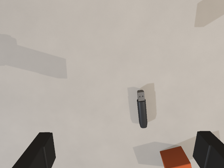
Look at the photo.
[request] Is it the case that the point at (5, 8) is closer to the camera than the cube near (176, 162)?
[reply] Yes
[request] I'd like to know the distance between the cube near (176, 162) and the plug near (142, 109).
[reply] Roughly 3.4in in a straight line.
[request] Please estimate how far the point at (169, 88) lies from the point at (156, 24).
[reply] 3.1in
[request] How far from the camera would you say the plug near (142, 109) is?
[reply] It's roughly 7.7in from the lens.
[request] What's the depth of the point at (156, 24) in this frame?
[reply] 6.8in or so.
[request] Along the viewing direction, how far away is the point at (167, 105)?
[reply] 8.1in.
